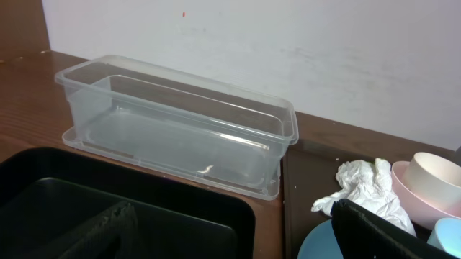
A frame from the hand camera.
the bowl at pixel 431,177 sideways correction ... 10.5 in to the right
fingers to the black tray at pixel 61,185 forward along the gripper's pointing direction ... 5.9 in
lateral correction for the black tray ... 8.1 in to the left
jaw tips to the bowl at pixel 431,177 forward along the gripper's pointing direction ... 7.2 in
